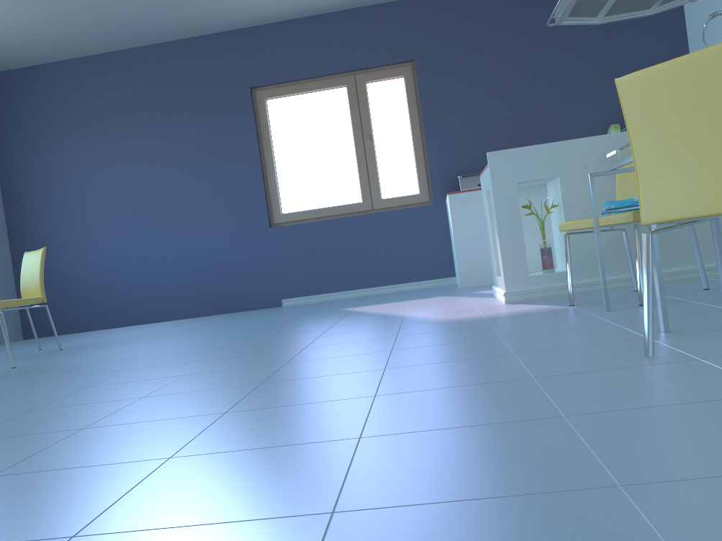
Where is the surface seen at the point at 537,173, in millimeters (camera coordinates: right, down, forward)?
(917, -501, 3316)

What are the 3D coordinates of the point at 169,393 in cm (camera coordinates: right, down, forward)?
(-61, 39, 203)

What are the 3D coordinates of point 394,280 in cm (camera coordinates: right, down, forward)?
(29, 9, 562)

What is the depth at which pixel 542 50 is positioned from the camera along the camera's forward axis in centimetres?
541

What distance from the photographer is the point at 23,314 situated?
5998mm

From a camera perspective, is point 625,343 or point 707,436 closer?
point 707,436

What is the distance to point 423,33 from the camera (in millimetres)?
5515

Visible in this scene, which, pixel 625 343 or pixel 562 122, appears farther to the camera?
pixel 562 122

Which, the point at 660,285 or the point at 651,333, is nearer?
the point at 651,333

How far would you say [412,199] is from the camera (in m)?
5.62

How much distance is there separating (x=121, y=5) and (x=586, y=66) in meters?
3.77

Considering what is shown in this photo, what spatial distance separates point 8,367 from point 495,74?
168 inches

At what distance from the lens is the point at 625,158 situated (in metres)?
2.31

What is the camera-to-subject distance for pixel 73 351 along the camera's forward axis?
13.4ft

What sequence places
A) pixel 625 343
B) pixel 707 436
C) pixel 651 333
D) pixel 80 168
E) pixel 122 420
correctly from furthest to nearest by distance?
pixel 80 168
pixel 625 343
pixel 122 420
pixel 651 333
pixel 707 436

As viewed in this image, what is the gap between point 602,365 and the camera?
159 cm

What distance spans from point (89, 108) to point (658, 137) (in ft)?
18.1

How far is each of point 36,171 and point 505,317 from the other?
16.2ft

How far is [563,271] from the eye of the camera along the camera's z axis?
332 centimetres

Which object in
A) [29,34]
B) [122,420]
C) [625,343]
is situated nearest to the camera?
[122,420]

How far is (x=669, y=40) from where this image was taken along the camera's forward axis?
5.30m

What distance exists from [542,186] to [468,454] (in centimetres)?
285

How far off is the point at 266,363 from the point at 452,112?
12.2 feet
